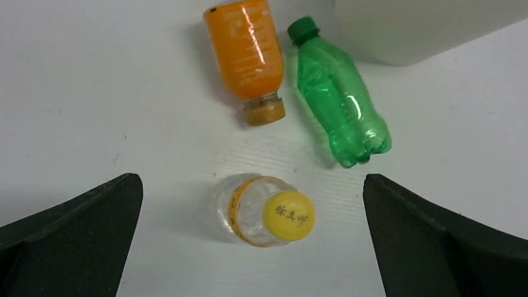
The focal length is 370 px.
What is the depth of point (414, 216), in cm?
9.8
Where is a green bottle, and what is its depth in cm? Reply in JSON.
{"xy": [332, 87], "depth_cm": 37.3}
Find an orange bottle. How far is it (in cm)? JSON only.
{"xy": [239, 24], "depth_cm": 32.8}
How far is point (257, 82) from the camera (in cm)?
33.9
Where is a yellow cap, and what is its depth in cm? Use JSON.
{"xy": [289, 215], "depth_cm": 23.2}
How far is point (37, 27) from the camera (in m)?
0.34
